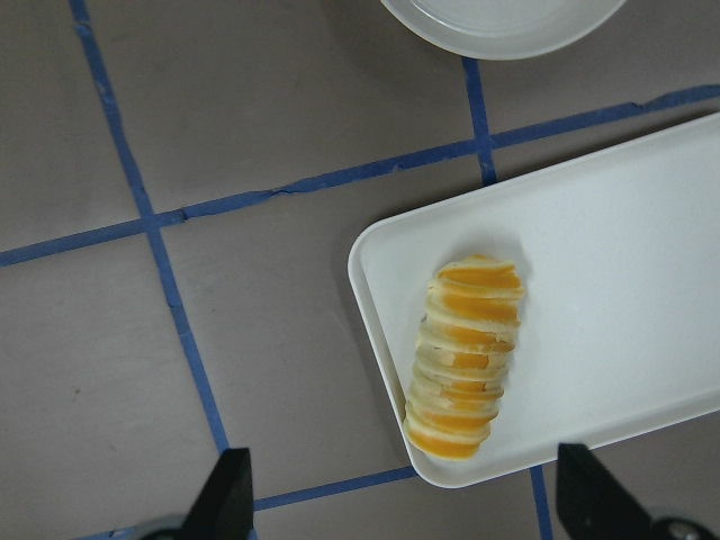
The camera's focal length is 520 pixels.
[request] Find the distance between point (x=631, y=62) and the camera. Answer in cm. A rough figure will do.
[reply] 35 cm
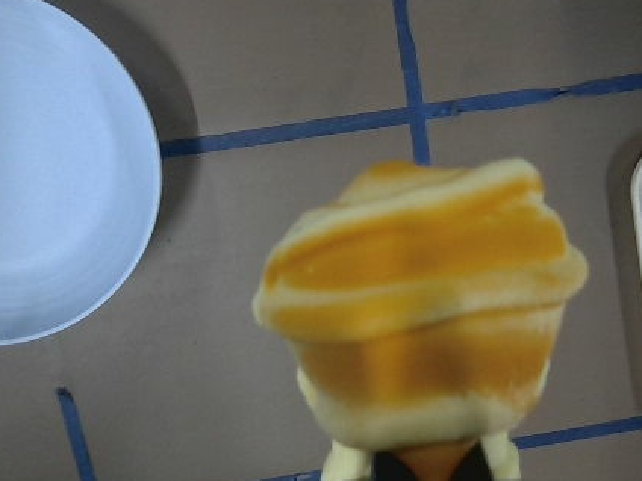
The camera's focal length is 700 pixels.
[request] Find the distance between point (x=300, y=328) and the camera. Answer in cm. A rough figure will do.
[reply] 13 cm
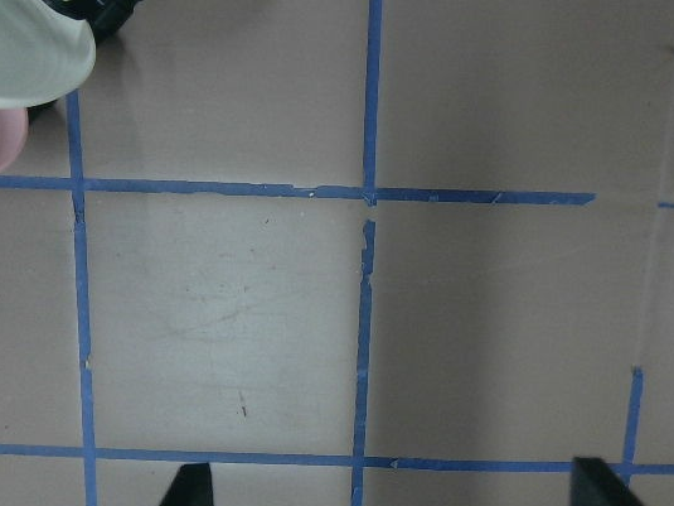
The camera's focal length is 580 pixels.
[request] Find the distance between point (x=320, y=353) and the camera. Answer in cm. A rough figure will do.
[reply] 51 cm
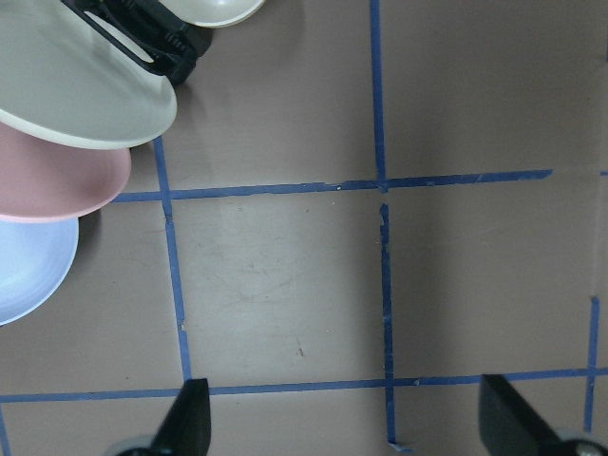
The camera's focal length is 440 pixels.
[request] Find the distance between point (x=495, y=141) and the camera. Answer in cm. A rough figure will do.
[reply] 48 cm
